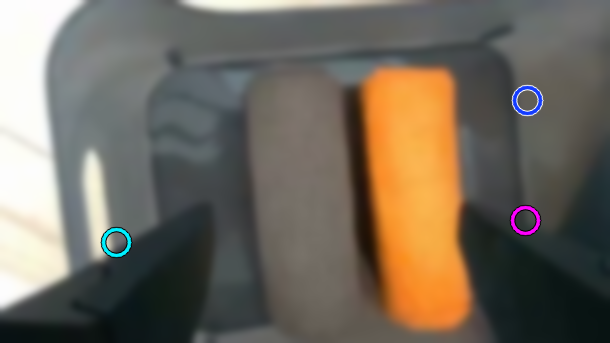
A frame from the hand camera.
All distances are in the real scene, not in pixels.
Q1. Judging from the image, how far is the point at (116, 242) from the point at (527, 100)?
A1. about 20.5 cm

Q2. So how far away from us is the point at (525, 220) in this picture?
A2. about 22.8 cm

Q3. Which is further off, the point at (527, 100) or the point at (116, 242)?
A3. the point at (527, 100)

